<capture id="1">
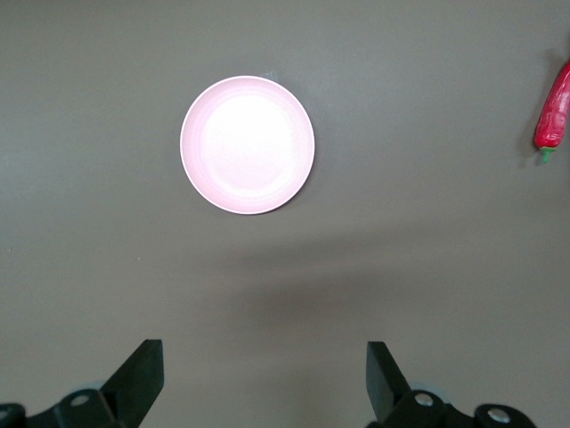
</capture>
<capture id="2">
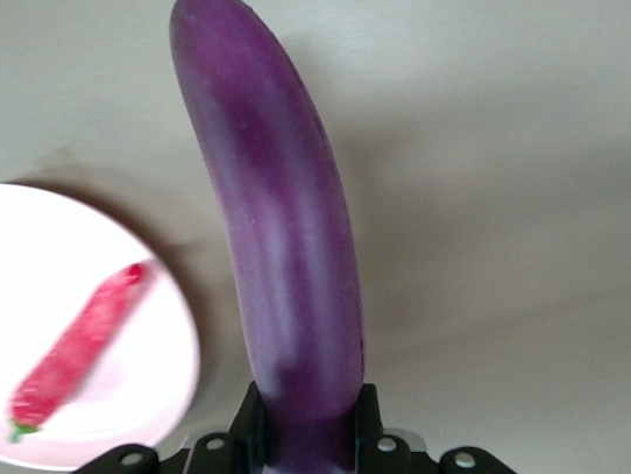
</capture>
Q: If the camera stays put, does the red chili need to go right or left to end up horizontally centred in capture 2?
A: right
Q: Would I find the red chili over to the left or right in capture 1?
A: right
